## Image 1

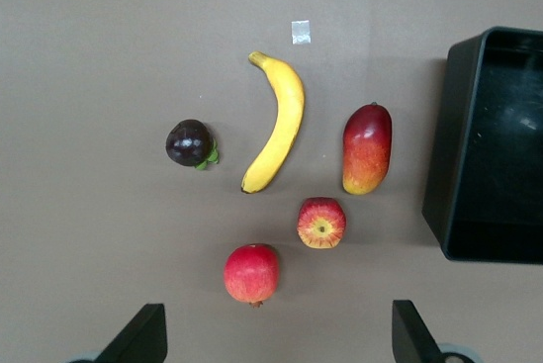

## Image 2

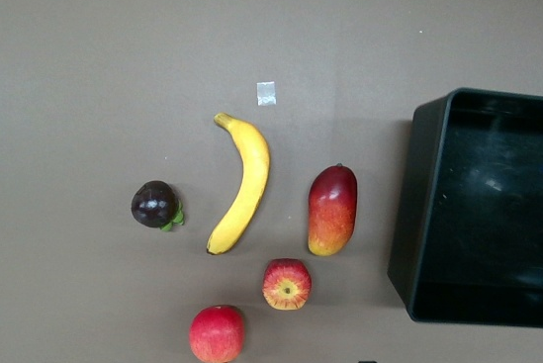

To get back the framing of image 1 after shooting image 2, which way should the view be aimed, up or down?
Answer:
down
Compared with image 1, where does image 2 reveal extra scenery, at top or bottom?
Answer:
top
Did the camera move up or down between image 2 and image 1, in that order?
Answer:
down
